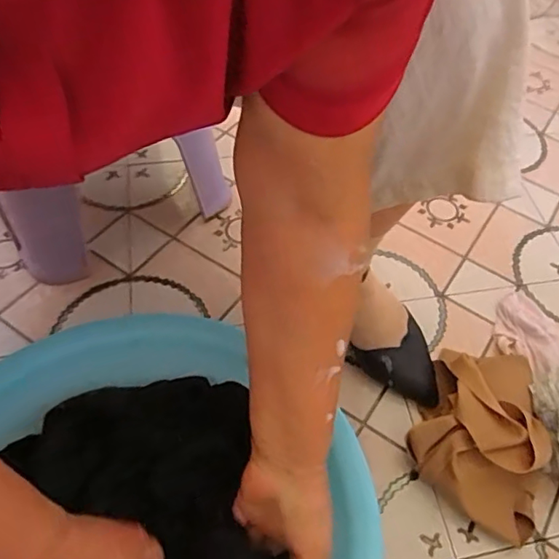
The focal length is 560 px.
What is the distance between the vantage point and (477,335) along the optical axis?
68.0 centimetres

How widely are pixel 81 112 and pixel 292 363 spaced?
0.222 metres

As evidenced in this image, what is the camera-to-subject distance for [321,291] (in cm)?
37.3

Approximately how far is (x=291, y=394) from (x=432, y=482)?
0.867ft

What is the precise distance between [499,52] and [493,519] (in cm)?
44.1

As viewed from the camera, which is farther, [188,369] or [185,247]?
[185,247]

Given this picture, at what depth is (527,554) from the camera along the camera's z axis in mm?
538

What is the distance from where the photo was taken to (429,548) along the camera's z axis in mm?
543

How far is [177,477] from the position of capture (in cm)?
49.5

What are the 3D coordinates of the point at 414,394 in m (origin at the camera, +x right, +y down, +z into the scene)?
(0.156, 0.131, 0.626)

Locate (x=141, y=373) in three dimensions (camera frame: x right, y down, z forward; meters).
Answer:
(-0.133, 0.092, 0.564)

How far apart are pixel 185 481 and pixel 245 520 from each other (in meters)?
0.061

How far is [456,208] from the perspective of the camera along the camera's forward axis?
2.636ft

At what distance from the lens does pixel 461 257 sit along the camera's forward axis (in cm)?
75.8

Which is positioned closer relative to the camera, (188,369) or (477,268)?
(188,369)

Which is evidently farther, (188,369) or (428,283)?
(428,283)

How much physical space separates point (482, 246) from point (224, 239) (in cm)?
36.1

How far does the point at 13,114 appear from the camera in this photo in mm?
235

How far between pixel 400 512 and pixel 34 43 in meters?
0.523

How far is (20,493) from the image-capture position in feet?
1.243

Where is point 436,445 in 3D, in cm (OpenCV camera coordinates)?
(16.0, 16.7, 55.5)
